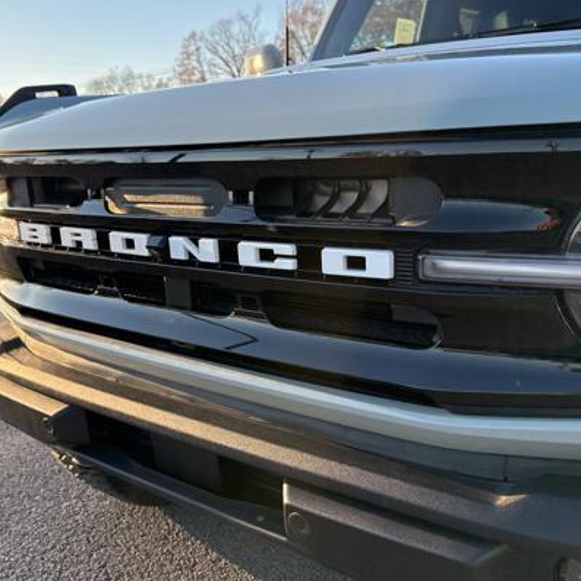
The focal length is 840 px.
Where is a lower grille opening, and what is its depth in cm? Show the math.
Pixel: (253, 303)
Endpoints: (22, 271), (438, 332)
Apparent span = sqrt((438 - 22)**2 + (332 - 271)**2) = 420 px
Physical span ~ 62.6 cm
Depth = focal length * physical span / apparent span = 840 * 62.6 / 420 = 125.2 cm
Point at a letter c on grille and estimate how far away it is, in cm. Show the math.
Pixel: (259, 255)
Endpoints: (237, 252), (297, 261)
Apparent span = sqrt((297 - 237)**2 + (261 - 252)**2) = 61 px
Physical span ~ 8.9 cm
Depth = focal length * physical span / apparent span = 840 * 8.9 / 61 = 122.6 cm
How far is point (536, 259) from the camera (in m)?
1.040
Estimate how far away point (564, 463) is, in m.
1.042
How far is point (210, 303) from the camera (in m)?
1.343
